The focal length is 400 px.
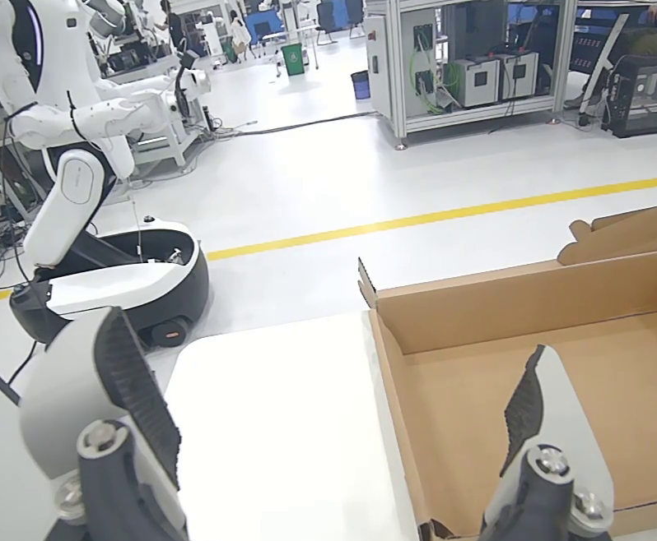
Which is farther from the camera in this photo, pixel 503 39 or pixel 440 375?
pixel 503 39

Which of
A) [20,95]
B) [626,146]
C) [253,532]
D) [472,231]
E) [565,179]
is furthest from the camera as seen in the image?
[626,146]

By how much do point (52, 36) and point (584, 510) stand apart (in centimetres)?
151.3

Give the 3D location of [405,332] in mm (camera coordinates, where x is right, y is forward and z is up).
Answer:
(79, 403, -64)

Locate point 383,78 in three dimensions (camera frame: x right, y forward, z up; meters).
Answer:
(0.383, 2.933, 1.337)

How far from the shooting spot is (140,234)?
5.423 feet

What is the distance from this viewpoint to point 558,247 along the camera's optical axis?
5.607ft

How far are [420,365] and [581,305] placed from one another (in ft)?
0.578

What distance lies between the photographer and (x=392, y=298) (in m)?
0.400

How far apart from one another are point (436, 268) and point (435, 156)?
125.3 cm

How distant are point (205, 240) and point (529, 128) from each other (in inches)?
92.06

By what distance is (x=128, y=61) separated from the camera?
3.317 meters

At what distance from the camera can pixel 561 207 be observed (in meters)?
1.966

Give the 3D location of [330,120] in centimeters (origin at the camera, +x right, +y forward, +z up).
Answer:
(1.8, 379.1, 136.0)

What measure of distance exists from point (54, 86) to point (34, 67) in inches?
2.49

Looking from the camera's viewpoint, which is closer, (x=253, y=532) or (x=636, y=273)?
(x=253, y=532)

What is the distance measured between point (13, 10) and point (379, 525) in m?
1.427

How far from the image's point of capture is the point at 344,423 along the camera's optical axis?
0.359 meters

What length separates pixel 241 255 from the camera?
208.2 cm

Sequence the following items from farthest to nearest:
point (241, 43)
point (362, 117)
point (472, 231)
point (241, 43) > point (362, 117) > point (472, 231)

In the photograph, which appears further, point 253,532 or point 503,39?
point 503,39

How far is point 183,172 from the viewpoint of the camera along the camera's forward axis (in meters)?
3.386

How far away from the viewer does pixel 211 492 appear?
0.315m
